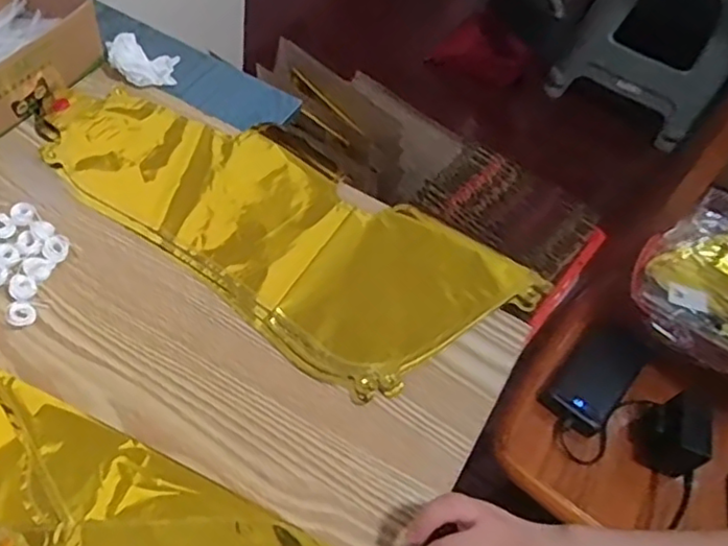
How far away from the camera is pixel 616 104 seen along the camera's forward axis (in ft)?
6.433

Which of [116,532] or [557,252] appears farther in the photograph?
[557,252]

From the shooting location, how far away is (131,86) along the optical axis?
59.5 centimetres

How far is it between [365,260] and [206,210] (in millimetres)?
139

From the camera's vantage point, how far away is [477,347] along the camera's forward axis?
0.513m

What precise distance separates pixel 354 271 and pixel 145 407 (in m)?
0.188

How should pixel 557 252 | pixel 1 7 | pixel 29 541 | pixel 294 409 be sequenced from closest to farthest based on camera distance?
pixel 29 541
pixel 294 409
pixel 1 7
pixel 557 252

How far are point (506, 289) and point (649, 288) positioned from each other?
0.444m

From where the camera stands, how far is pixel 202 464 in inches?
16.61

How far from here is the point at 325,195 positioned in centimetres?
55.6

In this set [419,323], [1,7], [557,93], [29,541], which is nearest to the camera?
[29,541]

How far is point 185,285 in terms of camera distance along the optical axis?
0.492 metres

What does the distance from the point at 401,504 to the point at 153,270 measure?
250mm

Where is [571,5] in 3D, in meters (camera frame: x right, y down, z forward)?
(0.521, -0.698, 1.795)

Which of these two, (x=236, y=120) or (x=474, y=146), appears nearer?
(x=236, y=120)

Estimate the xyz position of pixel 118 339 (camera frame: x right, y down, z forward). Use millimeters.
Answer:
(-183, 50, 458)

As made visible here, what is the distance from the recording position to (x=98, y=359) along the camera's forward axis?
44.6 centimetres

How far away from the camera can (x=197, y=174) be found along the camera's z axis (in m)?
0.546

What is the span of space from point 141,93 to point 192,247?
182mm

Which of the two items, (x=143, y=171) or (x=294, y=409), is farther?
(x=143, y=171)

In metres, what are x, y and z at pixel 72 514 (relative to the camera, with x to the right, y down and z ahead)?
(-0.184, 0.153, 0.386)

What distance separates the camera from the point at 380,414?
468 mm

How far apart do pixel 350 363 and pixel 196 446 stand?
124 mm
